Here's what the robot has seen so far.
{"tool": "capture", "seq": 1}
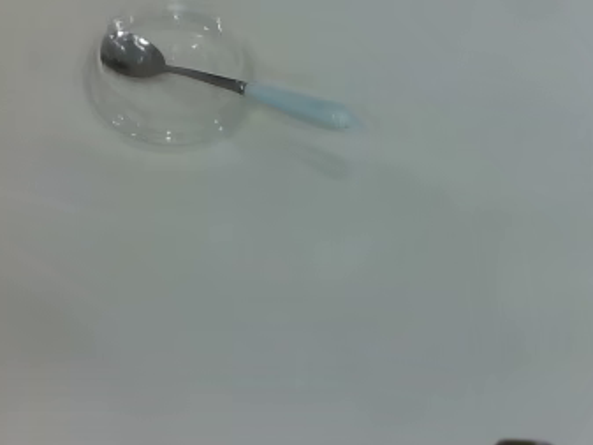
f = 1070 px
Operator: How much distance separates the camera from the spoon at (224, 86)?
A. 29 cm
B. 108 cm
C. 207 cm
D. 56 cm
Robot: D
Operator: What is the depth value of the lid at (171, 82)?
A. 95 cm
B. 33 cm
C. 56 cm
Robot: C
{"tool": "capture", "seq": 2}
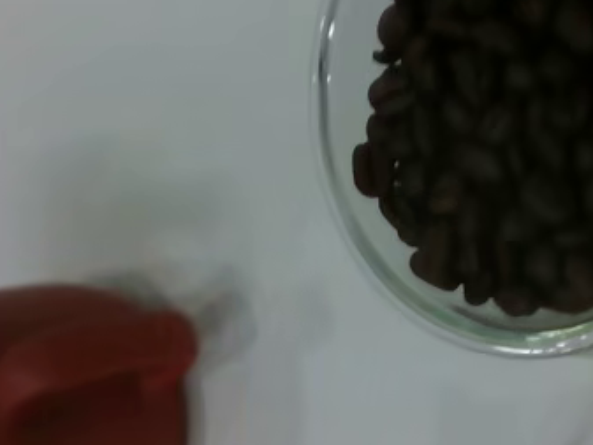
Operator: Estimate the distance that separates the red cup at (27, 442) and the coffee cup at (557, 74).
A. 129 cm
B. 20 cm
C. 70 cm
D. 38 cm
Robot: B
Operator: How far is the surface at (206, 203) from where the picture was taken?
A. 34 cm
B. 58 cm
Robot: A
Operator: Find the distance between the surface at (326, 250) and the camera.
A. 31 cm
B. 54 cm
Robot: A
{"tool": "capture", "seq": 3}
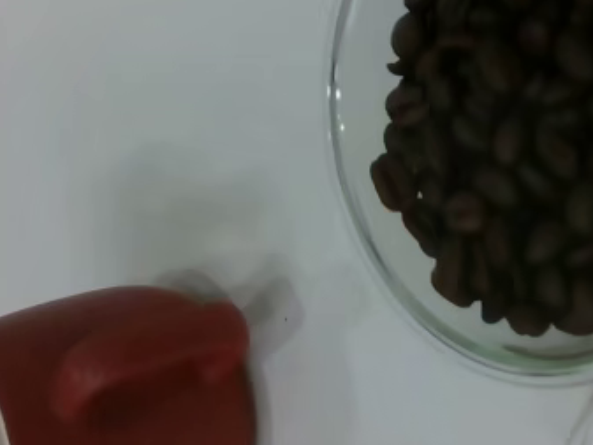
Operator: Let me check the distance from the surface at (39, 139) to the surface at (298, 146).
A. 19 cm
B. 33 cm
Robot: A
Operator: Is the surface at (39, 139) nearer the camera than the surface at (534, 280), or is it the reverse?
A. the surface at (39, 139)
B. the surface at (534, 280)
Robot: B
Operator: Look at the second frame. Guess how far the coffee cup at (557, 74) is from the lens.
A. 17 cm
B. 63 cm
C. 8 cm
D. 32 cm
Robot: A
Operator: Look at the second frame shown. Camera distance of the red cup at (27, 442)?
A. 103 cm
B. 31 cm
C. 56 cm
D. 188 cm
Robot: B
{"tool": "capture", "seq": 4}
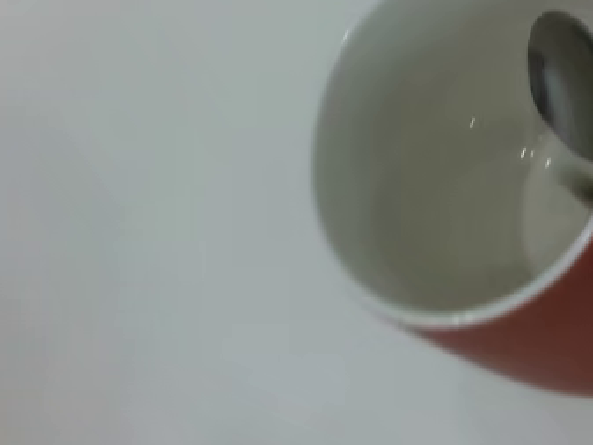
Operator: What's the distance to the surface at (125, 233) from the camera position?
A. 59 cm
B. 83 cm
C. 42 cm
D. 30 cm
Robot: C
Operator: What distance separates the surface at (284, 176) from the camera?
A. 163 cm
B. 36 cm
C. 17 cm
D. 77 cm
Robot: B
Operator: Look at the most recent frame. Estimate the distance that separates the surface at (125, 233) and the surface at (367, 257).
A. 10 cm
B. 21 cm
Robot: B
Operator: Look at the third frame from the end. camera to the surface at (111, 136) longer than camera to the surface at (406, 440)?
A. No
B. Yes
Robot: B
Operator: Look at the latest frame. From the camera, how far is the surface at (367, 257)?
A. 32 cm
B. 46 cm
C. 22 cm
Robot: C
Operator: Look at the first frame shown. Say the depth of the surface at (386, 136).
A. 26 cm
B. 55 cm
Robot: B
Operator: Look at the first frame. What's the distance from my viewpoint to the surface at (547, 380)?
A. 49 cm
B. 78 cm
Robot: A
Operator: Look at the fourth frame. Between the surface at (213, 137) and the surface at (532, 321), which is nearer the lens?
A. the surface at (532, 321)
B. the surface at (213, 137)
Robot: A
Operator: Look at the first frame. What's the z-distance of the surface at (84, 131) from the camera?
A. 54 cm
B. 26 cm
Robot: A
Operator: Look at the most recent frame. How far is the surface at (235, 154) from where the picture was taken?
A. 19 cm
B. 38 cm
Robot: B
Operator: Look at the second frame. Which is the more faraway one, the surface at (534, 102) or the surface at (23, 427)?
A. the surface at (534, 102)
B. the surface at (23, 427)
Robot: B
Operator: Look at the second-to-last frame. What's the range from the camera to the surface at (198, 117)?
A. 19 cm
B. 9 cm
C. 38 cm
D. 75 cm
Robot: C
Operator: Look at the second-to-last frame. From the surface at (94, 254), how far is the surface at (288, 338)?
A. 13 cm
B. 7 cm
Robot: A
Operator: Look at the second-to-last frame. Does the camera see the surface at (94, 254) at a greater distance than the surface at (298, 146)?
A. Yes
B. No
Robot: A
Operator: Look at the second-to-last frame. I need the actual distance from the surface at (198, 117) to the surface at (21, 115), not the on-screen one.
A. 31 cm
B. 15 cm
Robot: B
